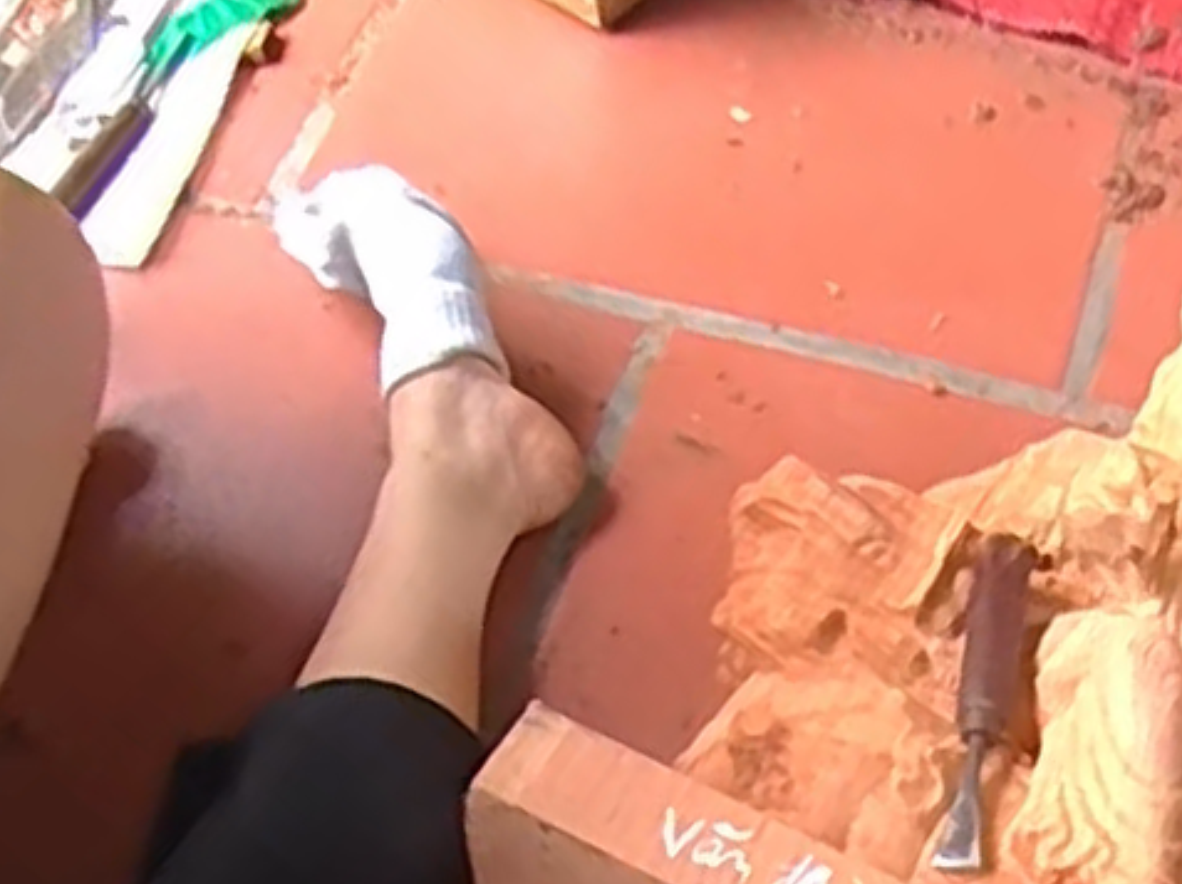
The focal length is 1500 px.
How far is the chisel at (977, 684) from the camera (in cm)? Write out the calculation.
Endpoints: (1011, 537), (962, 876)
Real span ≈ 13.9 cm
Apparent span = √((1011 − 962)² + (876 − 537)²) = 343 px
Depth = focal length × real span ÷ apparent span = 1500 × 13.9 ÷ 343 = 60.8 cm
